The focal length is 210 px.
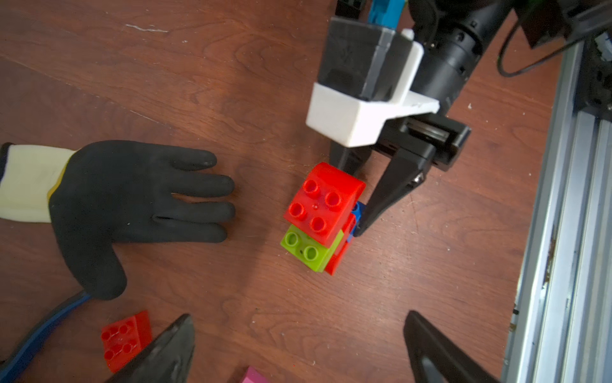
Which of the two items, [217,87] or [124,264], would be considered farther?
[217,87]

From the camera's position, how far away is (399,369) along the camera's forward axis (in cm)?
22.8

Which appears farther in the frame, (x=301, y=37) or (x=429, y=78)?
(x=301, y=37)

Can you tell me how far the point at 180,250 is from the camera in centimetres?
23.6

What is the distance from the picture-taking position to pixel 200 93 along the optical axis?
0.875 feet

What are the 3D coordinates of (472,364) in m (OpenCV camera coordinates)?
(0.052, 0.048, 0.065)

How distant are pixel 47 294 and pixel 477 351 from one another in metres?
0.463

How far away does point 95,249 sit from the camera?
0.630ft

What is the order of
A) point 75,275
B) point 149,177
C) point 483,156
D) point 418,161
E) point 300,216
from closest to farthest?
point 300,216 < point 418,161 < point 75,275 < point 149,177 < point 483,156

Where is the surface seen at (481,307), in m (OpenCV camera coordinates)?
(0.201, 0.117, 0.240)

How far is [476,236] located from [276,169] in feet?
0.807

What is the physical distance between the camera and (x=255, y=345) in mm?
225

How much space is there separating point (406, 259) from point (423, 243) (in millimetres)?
26

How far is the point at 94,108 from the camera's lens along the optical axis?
0.258 m

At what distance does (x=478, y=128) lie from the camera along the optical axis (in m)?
0.271

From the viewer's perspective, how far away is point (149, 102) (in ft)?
0.859

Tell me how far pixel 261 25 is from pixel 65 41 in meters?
0.248

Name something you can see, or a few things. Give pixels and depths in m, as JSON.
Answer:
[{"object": "black glove", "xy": [132, 205], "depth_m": 0.217}]
